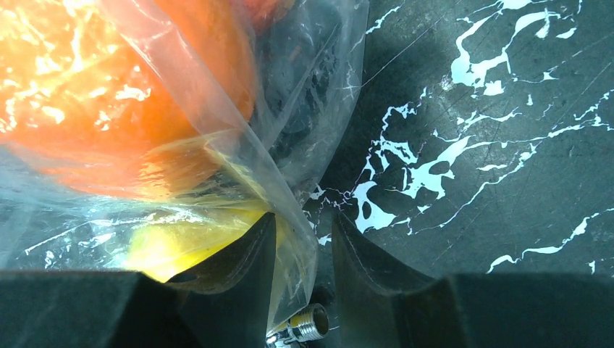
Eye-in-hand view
Is the orange located at <93, 117> on the gripper's right or left side?
left
Give me the depth of the orange located at <93, 117>. Give it in centimeters. Number only.
9.9
